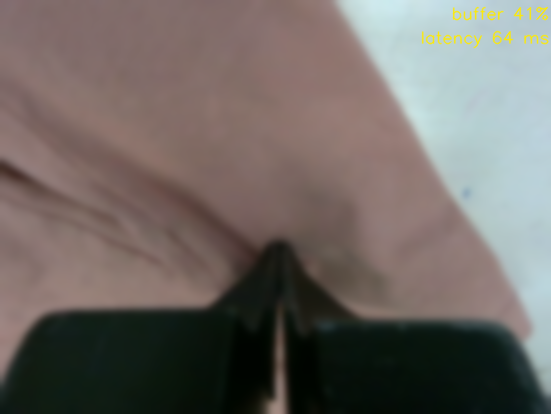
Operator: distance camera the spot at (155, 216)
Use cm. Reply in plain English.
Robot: It's roughly 13.9 centimetres from the lens.
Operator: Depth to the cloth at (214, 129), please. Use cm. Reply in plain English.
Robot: Maybe 12.0 centimetres.
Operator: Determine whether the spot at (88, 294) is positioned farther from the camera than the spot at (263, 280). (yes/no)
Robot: yes
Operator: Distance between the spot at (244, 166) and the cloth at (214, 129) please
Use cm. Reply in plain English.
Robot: That's roughly 1.7 centimetres.
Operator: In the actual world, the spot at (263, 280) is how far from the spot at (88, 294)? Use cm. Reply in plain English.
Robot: 10.5 centimetres
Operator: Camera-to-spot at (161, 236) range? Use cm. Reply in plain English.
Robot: That's 14.4 centimetres.
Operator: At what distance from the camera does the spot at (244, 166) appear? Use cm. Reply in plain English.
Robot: Estimated at 12.7 centimetres.
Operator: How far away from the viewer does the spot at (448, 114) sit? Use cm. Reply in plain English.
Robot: 12.3 centimetres, roughly.
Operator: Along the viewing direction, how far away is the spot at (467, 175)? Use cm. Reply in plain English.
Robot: Around 13.8 centimetres.
